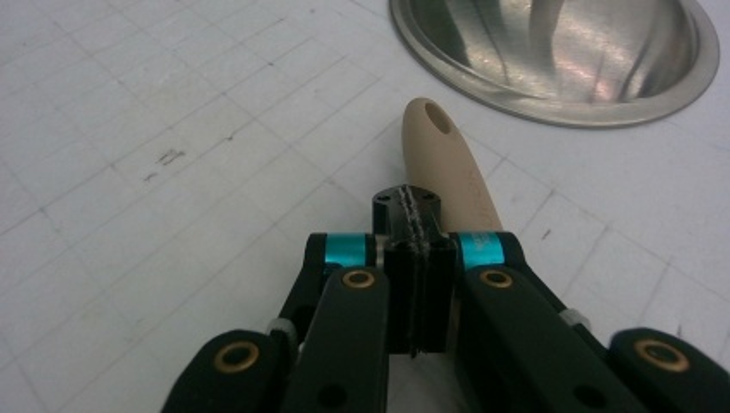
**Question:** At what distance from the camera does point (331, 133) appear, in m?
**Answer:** 0.136 metres

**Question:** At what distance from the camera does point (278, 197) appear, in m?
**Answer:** 0.121 metres

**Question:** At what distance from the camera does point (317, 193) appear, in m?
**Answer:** 0.122 metres

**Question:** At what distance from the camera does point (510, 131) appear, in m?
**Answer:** 0.138 metres

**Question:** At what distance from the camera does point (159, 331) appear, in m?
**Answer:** 0.099 metres

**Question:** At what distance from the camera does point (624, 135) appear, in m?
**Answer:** 0.138 metres

